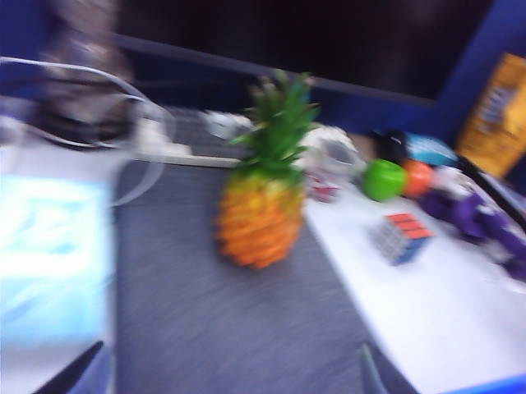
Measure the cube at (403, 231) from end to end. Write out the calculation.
True size ~ 7.8 cm
Opposite edges: (384, 256), (415, 218)
Size in pixels = sqrt((415 - 384)**2 + (256 - 218)**2) = 49 px
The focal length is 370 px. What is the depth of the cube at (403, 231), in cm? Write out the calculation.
Distance = focal length * true size / size in pixels = 370 * 7.8 / 49 = 58.9 cm
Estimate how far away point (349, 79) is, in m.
0.669
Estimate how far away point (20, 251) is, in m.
0.338
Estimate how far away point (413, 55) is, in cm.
68.4
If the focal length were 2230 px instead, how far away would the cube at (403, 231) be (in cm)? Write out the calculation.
Distance = focal length * true size / size in pixels = 2230 * 7.8 / 49 = 355.0 cm
